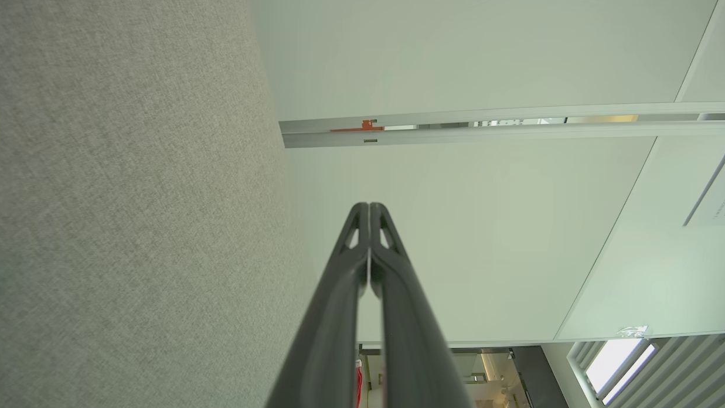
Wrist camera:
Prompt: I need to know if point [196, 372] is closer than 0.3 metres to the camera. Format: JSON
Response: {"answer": true}

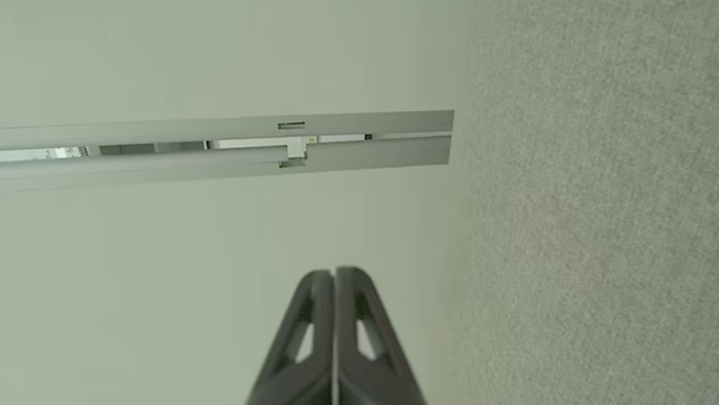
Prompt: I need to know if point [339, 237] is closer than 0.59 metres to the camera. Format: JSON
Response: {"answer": false}

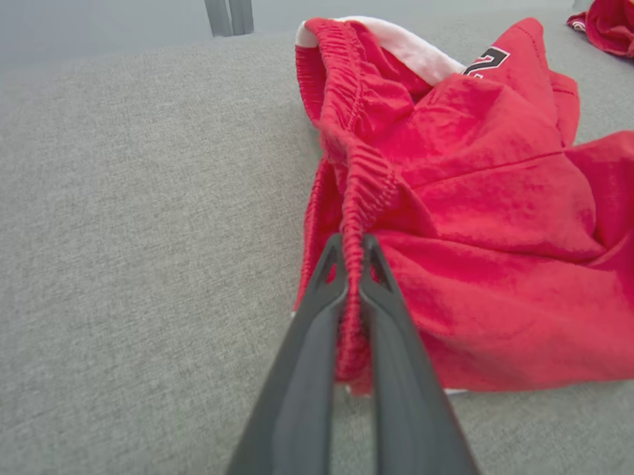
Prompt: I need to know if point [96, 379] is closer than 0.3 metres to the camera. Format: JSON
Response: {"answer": true}

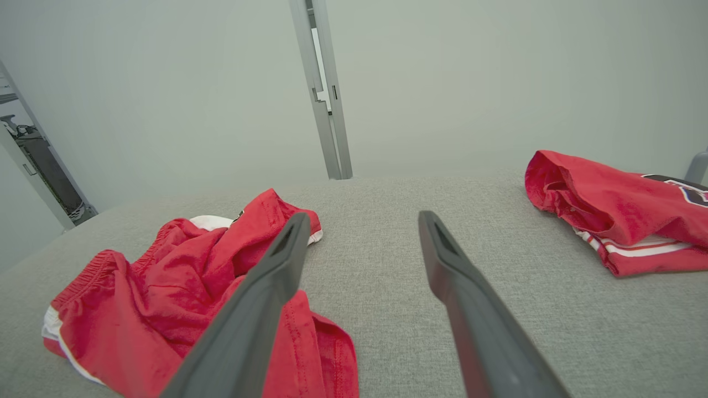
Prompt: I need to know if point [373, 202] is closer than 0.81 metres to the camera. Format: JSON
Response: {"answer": true}

